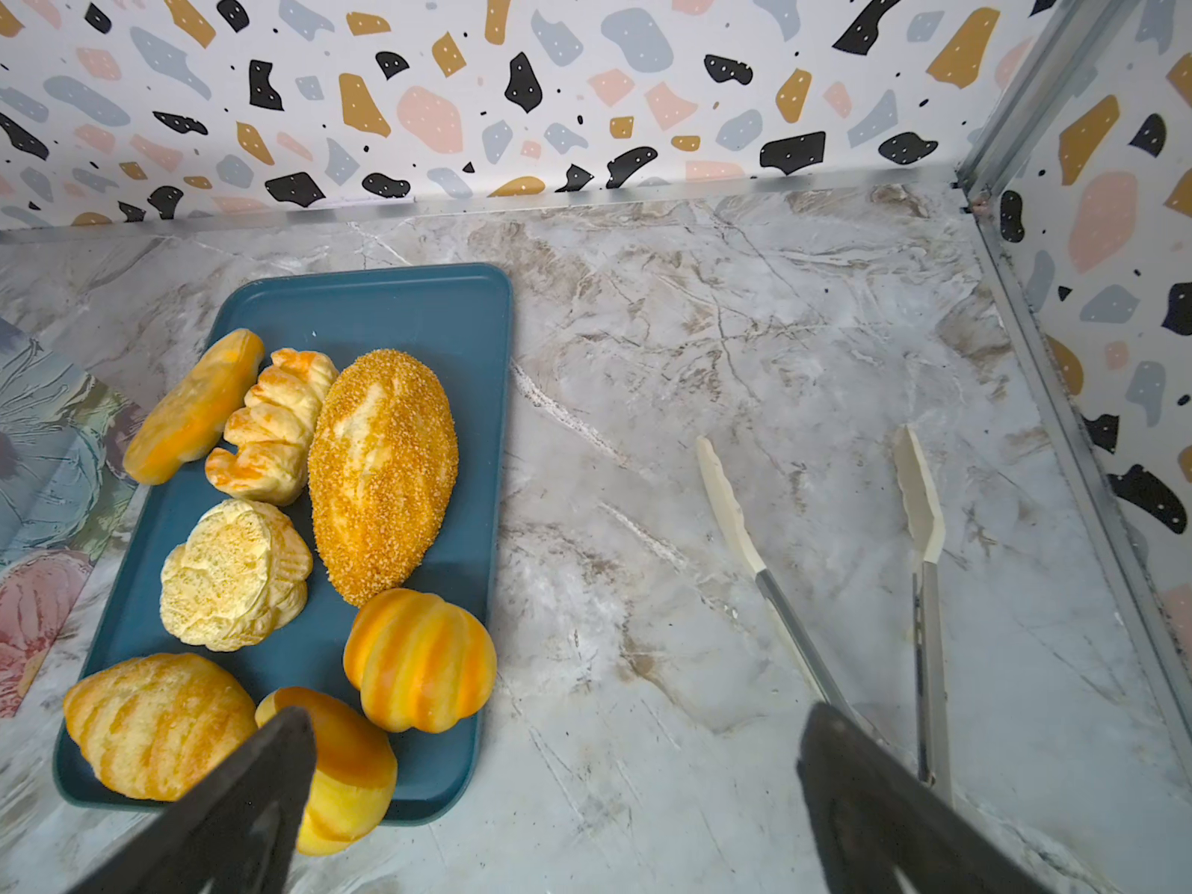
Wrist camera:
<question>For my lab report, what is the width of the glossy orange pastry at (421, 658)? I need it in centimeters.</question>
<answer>8.3</answer>
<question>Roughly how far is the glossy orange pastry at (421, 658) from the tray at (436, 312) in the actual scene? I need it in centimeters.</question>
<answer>27.3</answer>
